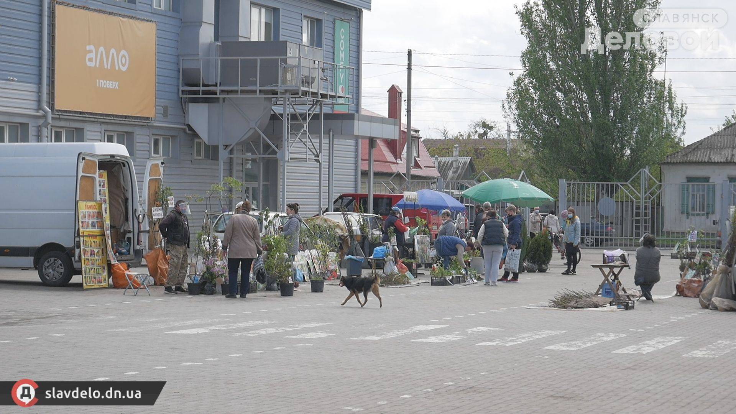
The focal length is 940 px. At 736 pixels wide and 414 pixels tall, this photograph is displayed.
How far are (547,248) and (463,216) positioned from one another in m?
6.60

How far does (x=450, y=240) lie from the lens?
73.9 feet

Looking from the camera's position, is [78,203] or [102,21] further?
[102,21]

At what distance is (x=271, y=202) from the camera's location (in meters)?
34.4

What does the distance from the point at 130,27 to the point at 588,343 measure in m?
19.9

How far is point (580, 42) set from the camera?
153 feet

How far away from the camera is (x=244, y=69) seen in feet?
97.8

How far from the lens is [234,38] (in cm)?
3078

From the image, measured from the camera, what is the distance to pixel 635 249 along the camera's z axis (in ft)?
133

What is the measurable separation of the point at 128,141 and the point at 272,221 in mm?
9566

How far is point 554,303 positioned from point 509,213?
6920 mm

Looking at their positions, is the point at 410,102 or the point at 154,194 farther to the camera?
the point at 410,102

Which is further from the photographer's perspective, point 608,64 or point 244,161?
point 608,64

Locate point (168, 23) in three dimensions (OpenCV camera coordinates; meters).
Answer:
(-6.23, -5.74, 29.52)

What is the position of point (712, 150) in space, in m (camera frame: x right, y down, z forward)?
(18.36, -3.04, 50.41)

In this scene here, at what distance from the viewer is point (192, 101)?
30.5m

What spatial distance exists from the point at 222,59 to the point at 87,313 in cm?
1629

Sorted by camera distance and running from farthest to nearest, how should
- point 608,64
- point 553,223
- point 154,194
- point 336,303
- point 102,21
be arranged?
point 608,64 → point 553,223 → point 102,21 → point 154,194 → point 336,303

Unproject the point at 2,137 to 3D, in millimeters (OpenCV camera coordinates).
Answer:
(-9617, -1829, 24828)

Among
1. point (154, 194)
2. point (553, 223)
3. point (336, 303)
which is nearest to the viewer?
point (336, 303)

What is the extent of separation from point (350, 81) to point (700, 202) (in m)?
17.3

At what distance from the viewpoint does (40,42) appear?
25.4 m

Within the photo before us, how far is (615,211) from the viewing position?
41594mm
